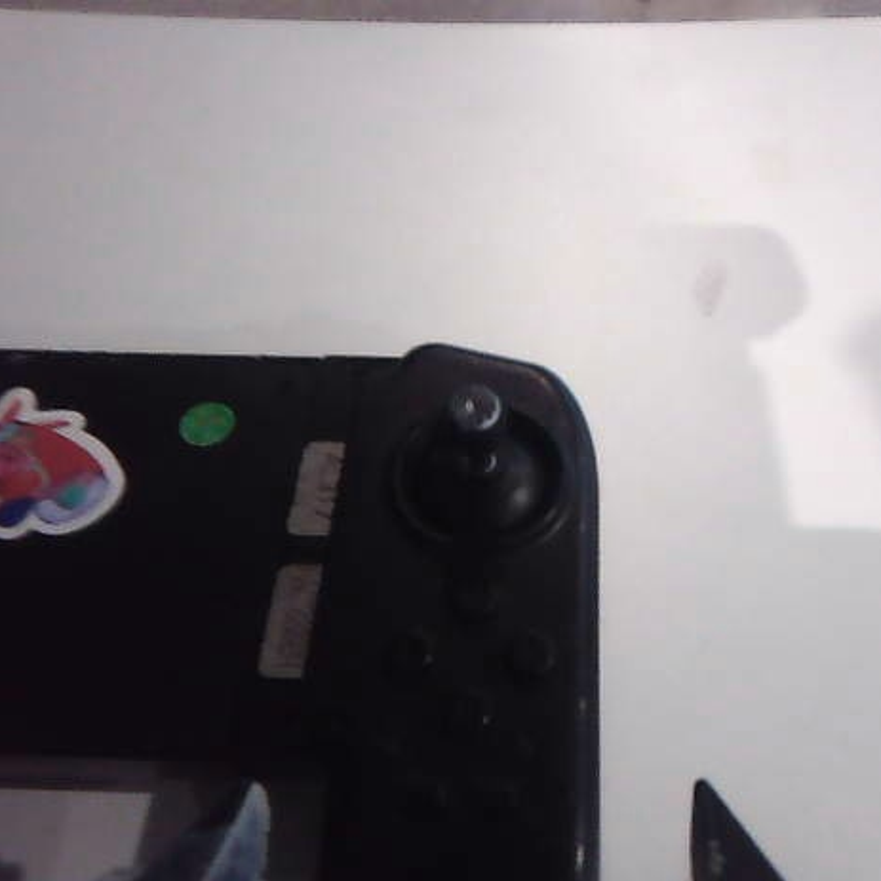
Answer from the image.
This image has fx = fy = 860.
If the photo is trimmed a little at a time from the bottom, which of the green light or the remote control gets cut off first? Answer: the remote control
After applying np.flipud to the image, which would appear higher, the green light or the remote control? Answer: the remote control
